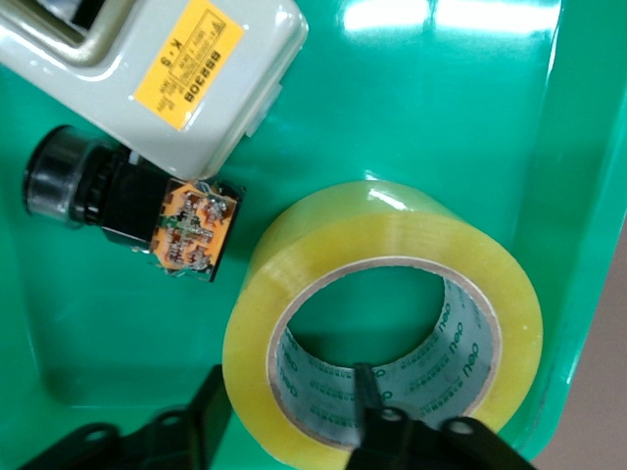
Operator: Depth estimate for the green tray near (442, 88), please. (Unit: centimetres) Roughly is fine. Spell it out.
Robot: Fourteen centimetres
Operator: What's the range from the camera to the tape near (392, 235) in centimetres? Roughly is fine. Spell it out.
Robot: Eleven centimetres
Operator: Give the depth of the black push button near (69, 181) relative to the camera. (Unit: centimetres) Roughly is fine. Spell it out.
Robot: Twelve centimetres
Operator: Next, the distance between the tape near (392, 235) and the black push button near (69, 181). (Unit: centimetres) Roughly is fine. Spell it out.
Robot: Ten centimetres
Operator: Pick the nearer of the spot at (108, 121) and the spot at (583, 280).
Robot: The spot at (108, 121)
